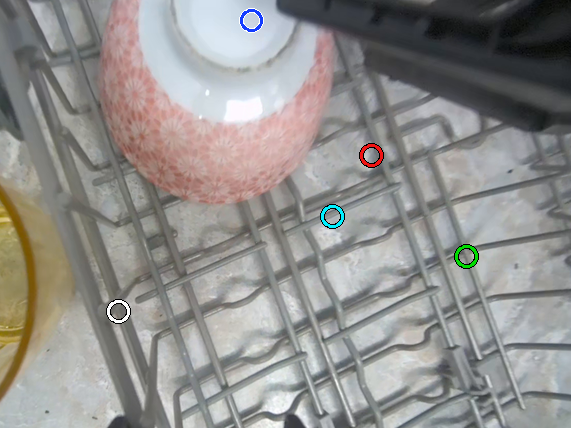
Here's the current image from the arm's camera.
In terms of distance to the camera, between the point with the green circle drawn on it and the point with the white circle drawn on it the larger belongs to the point with the green circle drawn on it.
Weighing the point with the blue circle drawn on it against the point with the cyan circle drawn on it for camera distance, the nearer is the point with the blue circle drawn on it.
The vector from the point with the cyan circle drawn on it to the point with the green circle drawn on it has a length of 8.9 centimetres.
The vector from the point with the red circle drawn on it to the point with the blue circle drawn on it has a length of 11.3 centimetres.
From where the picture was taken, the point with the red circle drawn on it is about 22.0 centimetres away.
